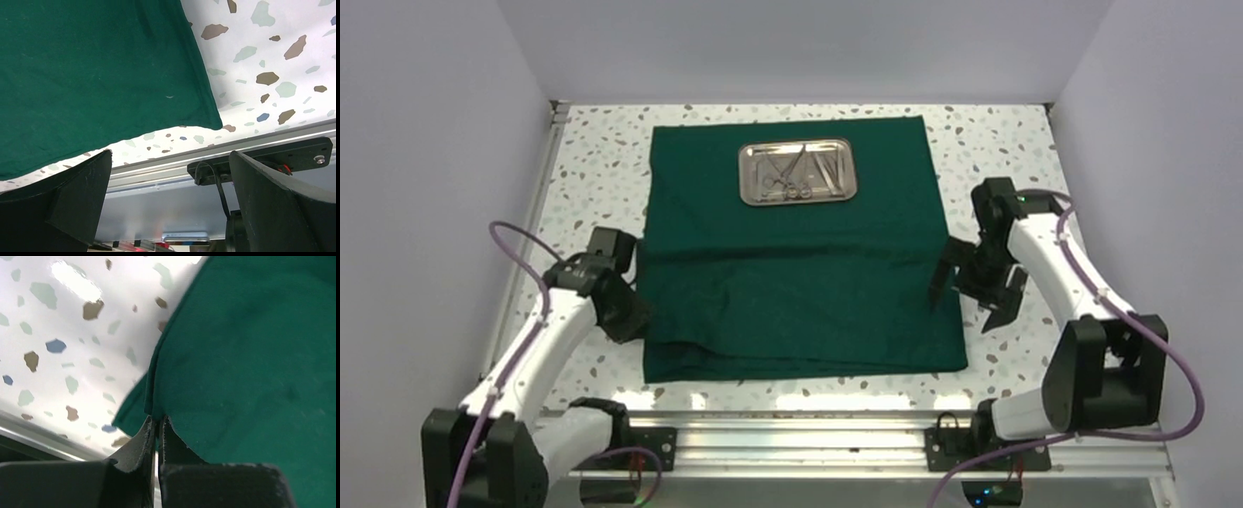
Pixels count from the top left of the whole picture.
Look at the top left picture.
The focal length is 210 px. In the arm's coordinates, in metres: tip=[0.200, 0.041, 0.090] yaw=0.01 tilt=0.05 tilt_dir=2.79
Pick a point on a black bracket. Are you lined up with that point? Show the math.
Black bracket: pixel (262, 158)
Going straight down, the gripper lands at: (174, 86)
Gap right in the picture ~ 0.126 m
Gap up in the picture ~ -0.122 m
Picture right, in the arm's axes = (cos(yaw), sin(yaw)) = (cos(0.01), sin(0.01)) = (1.000, 0.010)
Picture up, in the arm's axes = (-sin(yaw), cos(yaw)) = (-0.010, 1.000)
Move = gap right * picture right + gap up * picture up = 0.126 * (1.000, 0.010) + (-0.122) * (-0.010, 1.000) = (0.127, -0.121) m
Goal = tip + move = (0.200, 0.041) + (0.127, -0.121) = (0.327, -0.080) m
Distance to move = sqrt(0.127**2 + (-0.121)**2) = 0.175 m
Lined up (within 0.02 m)? 0.175 >= 0.02, so no
